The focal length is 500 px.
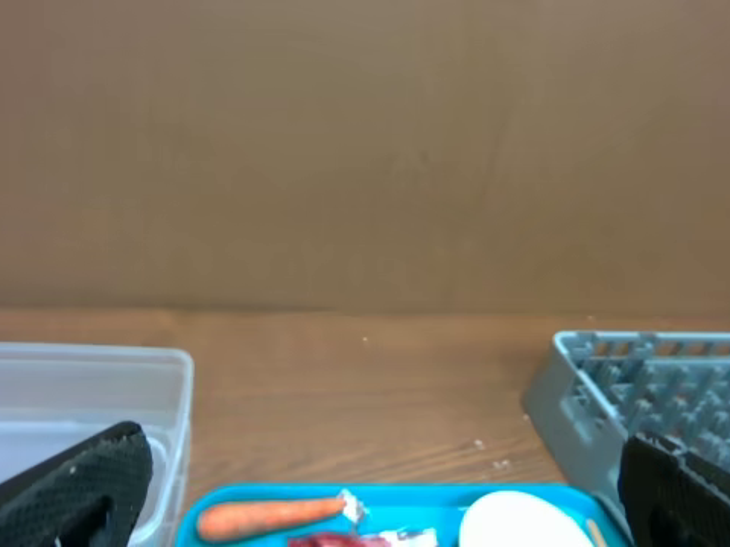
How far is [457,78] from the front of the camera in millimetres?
592

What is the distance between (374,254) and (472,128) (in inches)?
8.45

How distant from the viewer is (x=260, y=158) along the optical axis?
23.61 inches

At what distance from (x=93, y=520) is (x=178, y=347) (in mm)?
572

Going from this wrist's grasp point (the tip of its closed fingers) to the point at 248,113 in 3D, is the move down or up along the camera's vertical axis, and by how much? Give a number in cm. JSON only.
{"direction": "up", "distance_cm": 21.7}

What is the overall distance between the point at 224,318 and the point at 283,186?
8.00 inches

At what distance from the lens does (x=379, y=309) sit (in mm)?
757

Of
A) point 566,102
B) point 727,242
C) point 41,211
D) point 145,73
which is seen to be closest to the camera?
point 145,73

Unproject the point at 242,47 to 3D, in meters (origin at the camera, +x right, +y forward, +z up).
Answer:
(-0.130, 0.531, 0.241)

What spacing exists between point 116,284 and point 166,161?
18.6cm

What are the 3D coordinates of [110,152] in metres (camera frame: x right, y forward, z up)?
(-0.286, 0.565, 0.136)

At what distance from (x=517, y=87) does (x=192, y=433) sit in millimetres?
554

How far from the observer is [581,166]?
693 millimetres

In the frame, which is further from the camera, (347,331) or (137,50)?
(347,331)

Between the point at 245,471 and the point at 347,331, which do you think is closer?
the point at 245,471

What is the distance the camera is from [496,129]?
25.08 inches

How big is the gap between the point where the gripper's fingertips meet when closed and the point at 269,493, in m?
0.407

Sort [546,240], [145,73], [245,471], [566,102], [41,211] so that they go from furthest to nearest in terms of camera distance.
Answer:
[546,240], [566,102], [41,211], [145,73], [245,471]

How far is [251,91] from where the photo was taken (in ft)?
1.825

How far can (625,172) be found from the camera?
71.2 cm

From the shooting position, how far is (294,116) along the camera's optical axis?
579 millimetres

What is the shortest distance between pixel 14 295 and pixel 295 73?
449 millimetres

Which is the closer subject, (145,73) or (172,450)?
(172,450)

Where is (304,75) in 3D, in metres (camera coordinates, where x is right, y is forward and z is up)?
(-0.067, 0.558, 0.223)

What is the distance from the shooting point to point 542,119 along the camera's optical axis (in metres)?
0.641

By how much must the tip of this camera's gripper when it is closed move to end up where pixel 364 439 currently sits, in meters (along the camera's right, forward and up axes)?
(-0.004, 0.451, -0.150)

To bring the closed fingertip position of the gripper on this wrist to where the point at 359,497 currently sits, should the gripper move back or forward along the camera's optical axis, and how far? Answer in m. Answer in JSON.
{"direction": "forward", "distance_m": 0.377}
